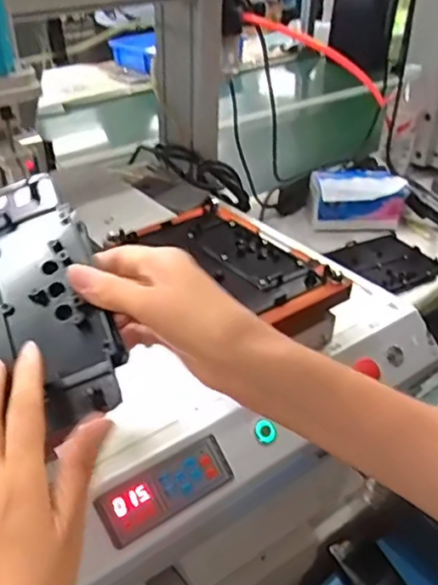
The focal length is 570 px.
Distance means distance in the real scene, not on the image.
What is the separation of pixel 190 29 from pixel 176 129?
5.65 inches

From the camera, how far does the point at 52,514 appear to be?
0.28 metres

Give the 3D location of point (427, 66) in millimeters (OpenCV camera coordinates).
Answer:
(373, -403, 1100)

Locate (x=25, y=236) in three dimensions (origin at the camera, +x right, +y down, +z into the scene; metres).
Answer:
(-0.138, -0.039, 0.404)

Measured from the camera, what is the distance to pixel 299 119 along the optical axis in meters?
2.03

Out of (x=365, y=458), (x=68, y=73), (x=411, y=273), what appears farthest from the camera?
(x=68, y=73)

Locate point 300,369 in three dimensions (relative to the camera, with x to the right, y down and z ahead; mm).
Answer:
(47, 46, 333)

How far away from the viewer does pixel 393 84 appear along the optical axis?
1149 mm

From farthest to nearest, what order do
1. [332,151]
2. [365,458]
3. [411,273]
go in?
1. [332,151]
2. [411,273]
3. [365,458]

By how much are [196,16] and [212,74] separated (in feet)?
0.24

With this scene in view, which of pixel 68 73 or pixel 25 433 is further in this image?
pixel 68 73

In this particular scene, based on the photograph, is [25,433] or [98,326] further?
[98,326]

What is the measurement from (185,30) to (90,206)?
261mm

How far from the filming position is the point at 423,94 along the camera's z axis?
113.9 centimetres

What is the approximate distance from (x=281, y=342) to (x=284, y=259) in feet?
0.91

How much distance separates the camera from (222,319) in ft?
1.09

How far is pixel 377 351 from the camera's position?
1.950ft

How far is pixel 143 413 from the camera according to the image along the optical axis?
468 mm

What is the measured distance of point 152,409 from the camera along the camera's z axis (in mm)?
471

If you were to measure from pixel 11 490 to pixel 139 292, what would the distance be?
13.2 centimetres

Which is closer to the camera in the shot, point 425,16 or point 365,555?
point 365,555

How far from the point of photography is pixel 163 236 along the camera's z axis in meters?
0.63

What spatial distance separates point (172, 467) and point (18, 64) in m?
0.37
